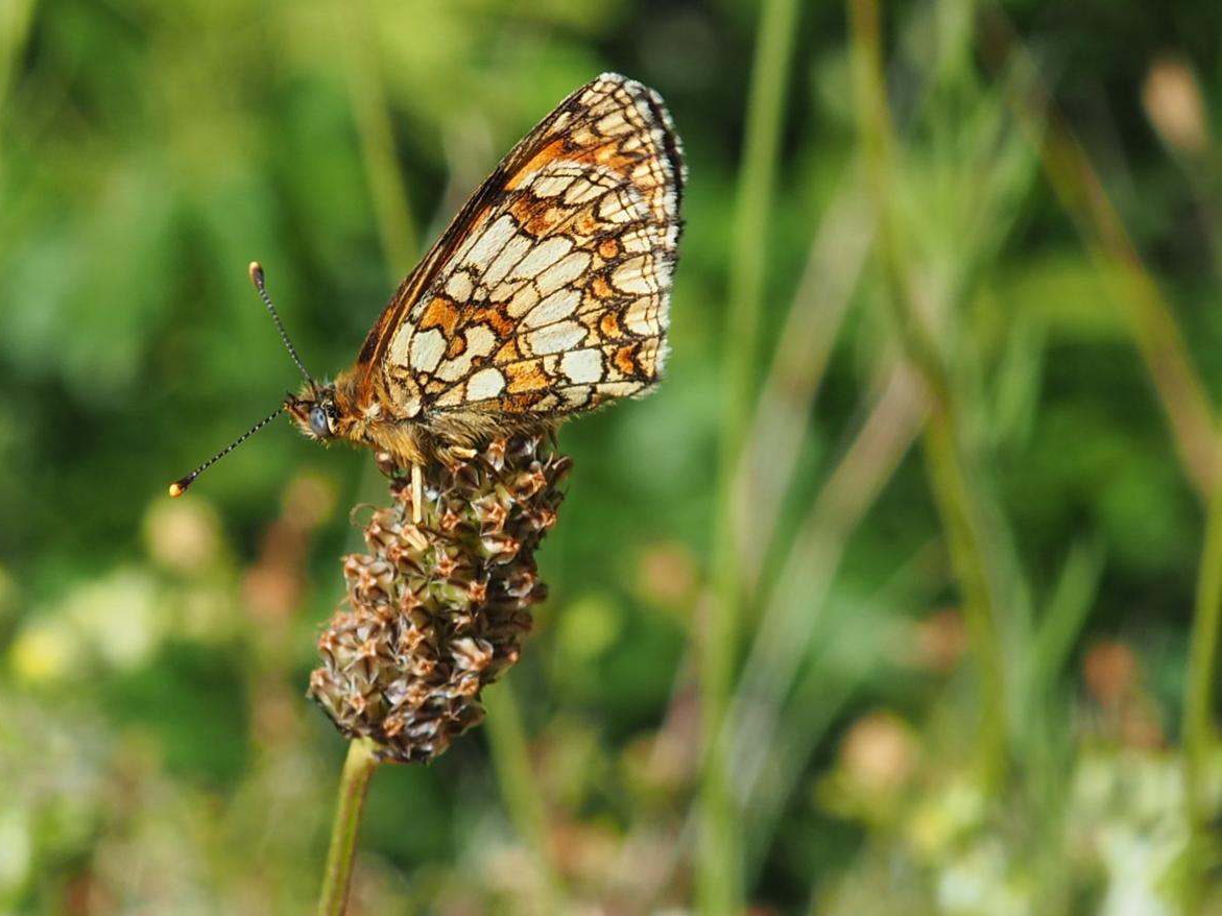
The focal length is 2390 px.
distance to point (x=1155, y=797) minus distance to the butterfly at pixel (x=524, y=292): 2.2 centimeters.
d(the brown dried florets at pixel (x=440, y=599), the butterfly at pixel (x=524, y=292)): 2.2 centimeters.
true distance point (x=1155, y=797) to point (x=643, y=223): 5.1 centimeters.
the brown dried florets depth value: 11.0 centimeters.
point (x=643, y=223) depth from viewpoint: 12.3 centimeters.
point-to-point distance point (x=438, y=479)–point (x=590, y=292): 1.7 centimeters.
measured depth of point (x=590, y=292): 12.5 centimeters.
